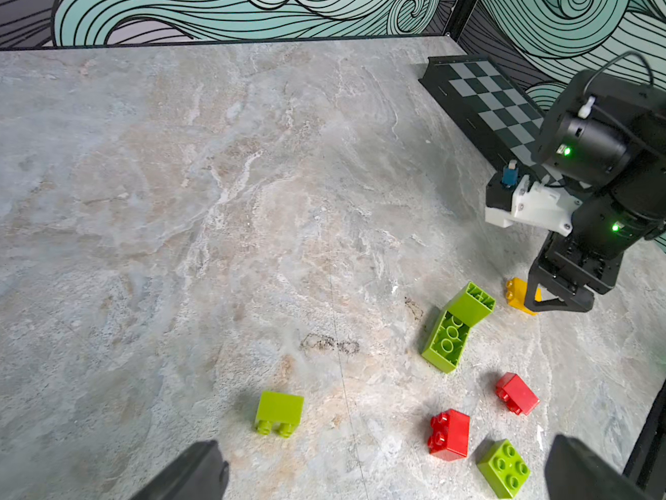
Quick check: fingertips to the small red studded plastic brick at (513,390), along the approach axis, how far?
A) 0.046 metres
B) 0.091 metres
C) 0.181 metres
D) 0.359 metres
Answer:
C
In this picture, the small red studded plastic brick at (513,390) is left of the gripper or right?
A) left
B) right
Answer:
B
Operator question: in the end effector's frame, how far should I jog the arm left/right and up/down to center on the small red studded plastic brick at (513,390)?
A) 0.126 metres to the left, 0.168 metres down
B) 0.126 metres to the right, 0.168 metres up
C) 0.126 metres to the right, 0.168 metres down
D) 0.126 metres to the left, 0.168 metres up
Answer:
C
